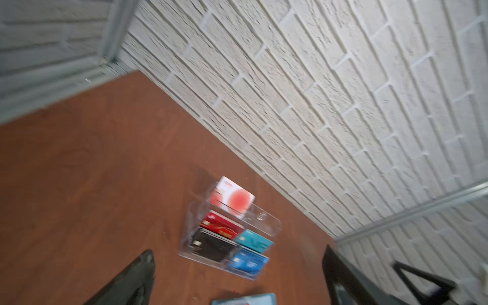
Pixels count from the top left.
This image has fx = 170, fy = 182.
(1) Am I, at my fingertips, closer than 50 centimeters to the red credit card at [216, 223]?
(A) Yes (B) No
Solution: A
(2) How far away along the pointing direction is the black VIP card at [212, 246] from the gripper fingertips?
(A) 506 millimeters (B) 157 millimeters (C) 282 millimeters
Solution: B
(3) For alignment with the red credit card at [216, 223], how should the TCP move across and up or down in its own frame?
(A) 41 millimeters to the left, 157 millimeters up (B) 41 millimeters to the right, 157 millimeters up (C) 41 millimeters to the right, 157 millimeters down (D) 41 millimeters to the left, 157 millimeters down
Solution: D
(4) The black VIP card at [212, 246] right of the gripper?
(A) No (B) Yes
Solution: A
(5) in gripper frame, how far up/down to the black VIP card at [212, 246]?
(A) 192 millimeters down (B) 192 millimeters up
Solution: A
